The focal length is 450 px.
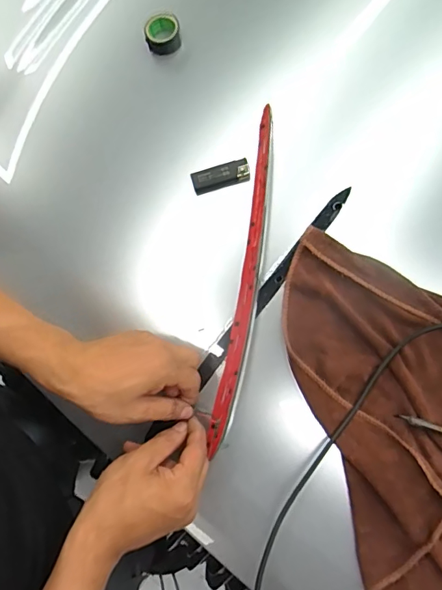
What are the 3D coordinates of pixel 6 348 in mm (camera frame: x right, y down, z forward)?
(-180, 45, 377)

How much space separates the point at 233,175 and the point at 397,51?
182.8 cm

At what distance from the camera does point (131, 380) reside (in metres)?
0.400

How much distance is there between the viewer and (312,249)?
482mm

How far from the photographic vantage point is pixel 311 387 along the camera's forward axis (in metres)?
0.461

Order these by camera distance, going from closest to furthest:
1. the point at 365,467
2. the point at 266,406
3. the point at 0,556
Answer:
the point at 0,556 → the point at 365,467 → the point at 266,406

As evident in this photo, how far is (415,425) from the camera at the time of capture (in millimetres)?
442

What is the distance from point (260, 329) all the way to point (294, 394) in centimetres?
15.8

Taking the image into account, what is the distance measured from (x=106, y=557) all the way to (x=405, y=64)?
2.181 metres

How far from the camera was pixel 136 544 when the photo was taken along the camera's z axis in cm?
39.6

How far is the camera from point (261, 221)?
0.490m

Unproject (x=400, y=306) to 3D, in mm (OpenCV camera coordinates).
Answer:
(187, 12, 469)

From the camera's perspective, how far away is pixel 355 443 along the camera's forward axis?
1.484 ft

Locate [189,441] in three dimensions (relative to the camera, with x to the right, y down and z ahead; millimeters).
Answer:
(-30, 141, 434)

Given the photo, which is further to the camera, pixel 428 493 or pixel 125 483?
pixel 428 493

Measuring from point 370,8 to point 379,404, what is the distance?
1.978m

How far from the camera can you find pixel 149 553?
4.105ft

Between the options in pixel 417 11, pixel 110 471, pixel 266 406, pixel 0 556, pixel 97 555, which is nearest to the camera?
pixel 0 556

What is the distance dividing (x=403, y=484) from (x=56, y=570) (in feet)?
1.055

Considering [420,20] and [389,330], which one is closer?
[389,330]

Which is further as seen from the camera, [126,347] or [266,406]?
[266,406]

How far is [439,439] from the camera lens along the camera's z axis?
442mm

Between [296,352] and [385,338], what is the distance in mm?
91
